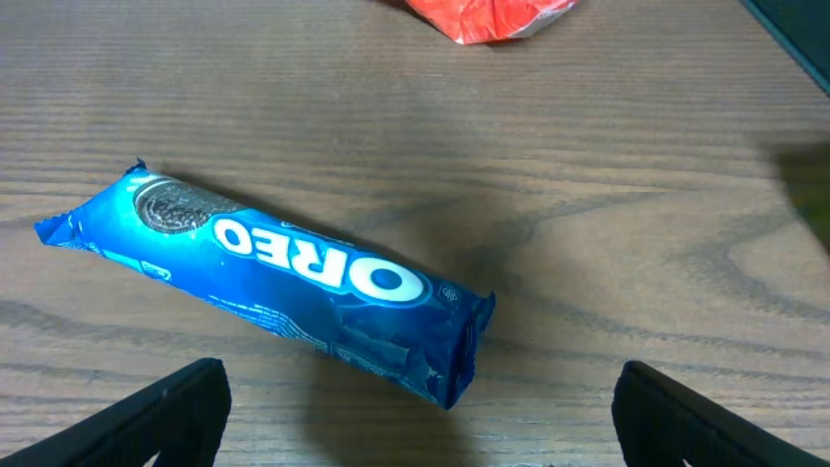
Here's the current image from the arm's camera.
Relative to the TCP, is the red packet @ column 476, row 21 off to the right? True or false?
True.

What's the approach-axis offset to the red packet @ column 476, row 21 from the fingertips? Measure in m.
0.196 m.

Report fingertip-to-Oreo packet @ column 391, row 318 range. Measure in m.
0.063 m.

How much higher or lower than the tool line is the red packet @ column 476, row 21, as seen by the wrist camera? Measure in m.
Up by 0.076 m.

